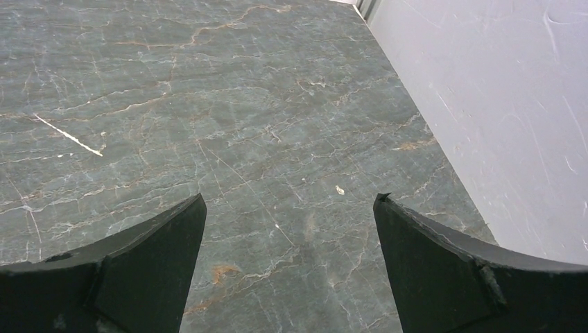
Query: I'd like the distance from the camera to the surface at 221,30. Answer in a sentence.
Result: The surface at 221,30 is at a depth of 0.376 m.
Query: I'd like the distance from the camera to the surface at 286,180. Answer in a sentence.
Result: The surface at 286,180 is at a depth of 0.265 m.
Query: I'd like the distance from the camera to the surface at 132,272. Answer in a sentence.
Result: The surface at 132,272 is at a depth of 0.082 m.
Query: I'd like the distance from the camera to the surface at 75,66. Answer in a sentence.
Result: The surface at 75,66 is at a depth of 0.281 m.
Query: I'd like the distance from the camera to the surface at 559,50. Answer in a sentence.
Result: The surface at 559,50 is at a depth of 0.272 m.
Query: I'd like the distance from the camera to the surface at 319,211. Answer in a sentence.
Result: The surface at 319,211 is at a depth of 0.255 m.
